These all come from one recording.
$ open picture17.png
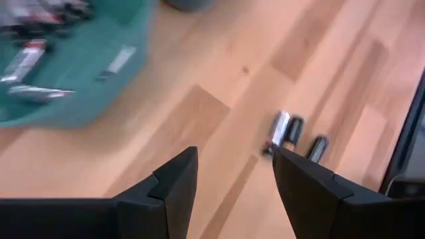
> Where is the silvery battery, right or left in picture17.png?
Left
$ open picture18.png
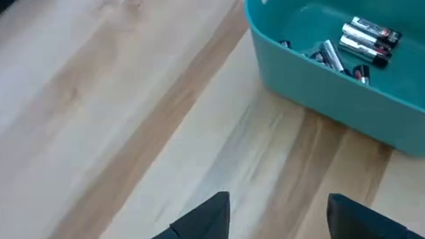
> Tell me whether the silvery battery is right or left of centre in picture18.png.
Right
